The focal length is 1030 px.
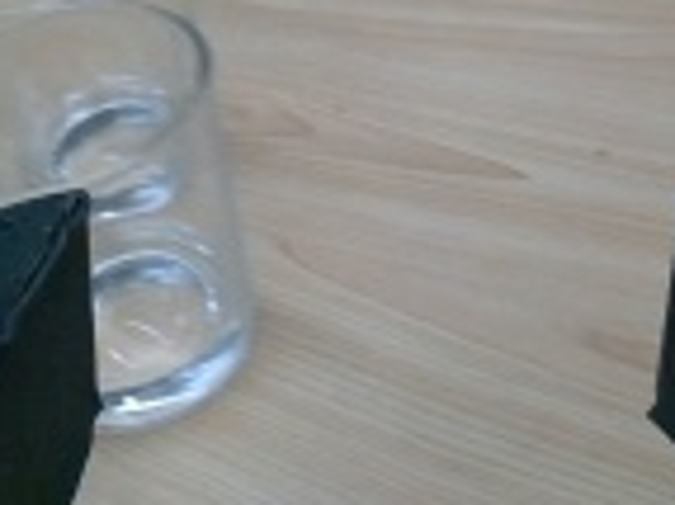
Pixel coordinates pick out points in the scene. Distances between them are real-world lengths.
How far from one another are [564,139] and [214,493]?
15.3 cm

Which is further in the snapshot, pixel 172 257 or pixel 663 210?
pixel 663 210

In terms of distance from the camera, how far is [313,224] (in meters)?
0.304

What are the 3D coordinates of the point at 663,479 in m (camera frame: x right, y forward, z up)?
(0.072, 0.233, -0.050)

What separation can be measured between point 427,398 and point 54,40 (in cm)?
12.9

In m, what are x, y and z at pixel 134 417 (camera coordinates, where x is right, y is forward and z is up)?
(-0.051, 0.258, -0.041)

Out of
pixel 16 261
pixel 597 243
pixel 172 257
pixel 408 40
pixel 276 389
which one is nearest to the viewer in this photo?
pixel 16 261

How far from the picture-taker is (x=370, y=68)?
1.164ft

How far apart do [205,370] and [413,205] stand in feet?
0.271

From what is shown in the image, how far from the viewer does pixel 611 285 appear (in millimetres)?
273

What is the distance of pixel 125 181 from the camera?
20.6 cm

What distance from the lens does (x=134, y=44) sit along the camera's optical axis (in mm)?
247

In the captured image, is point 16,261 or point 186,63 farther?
point 186,63

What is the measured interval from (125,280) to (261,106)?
134mm

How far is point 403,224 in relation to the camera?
0.982ft

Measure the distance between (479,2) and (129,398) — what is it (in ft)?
0.668

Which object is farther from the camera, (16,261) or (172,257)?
(172,257)

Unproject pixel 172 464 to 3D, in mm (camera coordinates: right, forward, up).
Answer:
(-40, 251, -51)

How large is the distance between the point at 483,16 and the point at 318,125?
8.0 cm

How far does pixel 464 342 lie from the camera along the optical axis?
10.48 inches

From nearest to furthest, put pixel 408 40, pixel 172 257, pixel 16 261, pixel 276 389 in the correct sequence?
pixel 16 261, pixel 172 257, pixel 276 389, pixel 408 40

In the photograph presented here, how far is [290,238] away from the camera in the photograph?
0.301m

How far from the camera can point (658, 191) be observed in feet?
0.969
